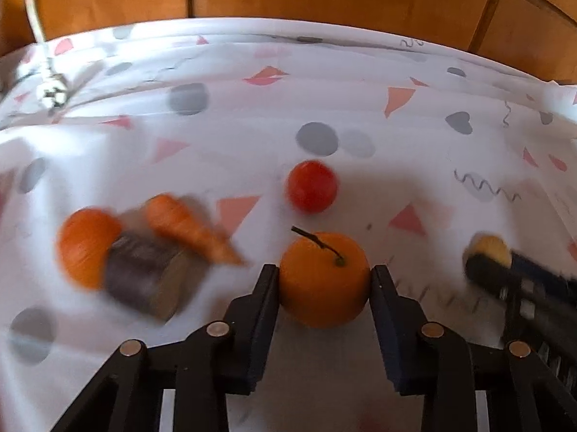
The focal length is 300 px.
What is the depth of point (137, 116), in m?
0.184
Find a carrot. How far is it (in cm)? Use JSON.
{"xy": [168, 216], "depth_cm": 12.8}
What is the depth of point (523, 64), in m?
0.384
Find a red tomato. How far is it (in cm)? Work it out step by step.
Position in the image: (311, 185)
Edges: (290, 173), (333, 200)
Apparent size = √((333 − 290)² + (200 − 173)²) = 51 px
Real size ≈ 2.8 cm
Depth = focal length × real size ÷ apparent size = 300 × 2.8 ÷ 51 = 16.5 cm
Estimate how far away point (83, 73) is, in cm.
22.7
